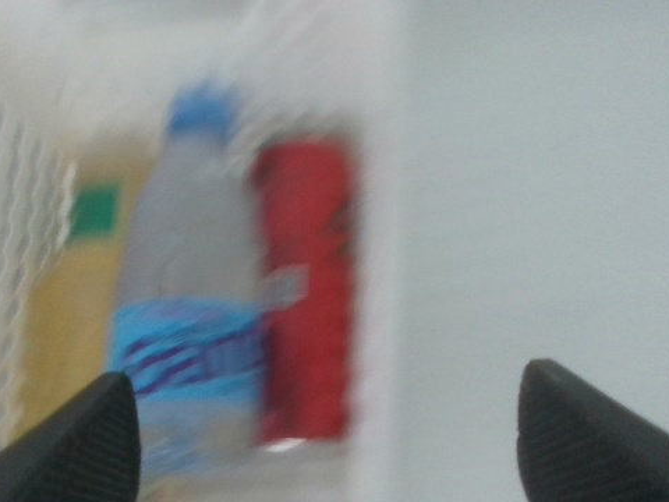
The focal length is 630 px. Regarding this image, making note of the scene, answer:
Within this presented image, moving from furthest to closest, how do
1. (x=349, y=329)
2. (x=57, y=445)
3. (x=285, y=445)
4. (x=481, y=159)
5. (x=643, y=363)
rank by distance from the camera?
(x=481, y=159), (x=643, y=363), (x=349, y=329), (x=285, y=445), (x=57, y=445)

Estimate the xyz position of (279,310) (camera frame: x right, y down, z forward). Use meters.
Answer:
(-0.024, 0.026, 0.276)

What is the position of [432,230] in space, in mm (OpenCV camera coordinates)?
(55, -11, 356)

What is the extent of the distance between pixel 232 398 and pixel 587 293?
204mm

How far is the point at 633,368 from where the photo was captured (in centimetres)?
33.1

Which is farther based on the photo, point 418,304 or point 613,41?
point 613,41

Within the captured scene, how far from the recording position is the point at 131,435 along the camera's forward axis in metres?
0.112

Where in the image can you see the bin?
(385, 209)

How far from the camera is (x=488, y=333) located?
33.9 cm

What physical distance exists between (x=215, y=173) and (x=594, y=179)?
21.3cm

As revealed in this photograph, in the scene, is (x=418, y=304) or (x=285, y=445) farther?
(x=418, y=304)

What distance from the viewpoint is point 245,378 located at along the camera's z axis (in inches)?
9.72

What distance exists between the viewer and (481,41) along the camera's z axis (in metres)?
0.384

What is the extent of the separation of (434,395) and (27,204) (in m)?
0.228

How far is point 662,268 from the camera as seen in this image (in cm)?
34.3

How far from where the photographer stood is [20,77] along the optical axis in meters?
0.294

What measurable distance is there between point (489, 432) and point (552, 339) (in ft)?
0.195

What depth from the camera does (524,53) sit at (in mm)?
380
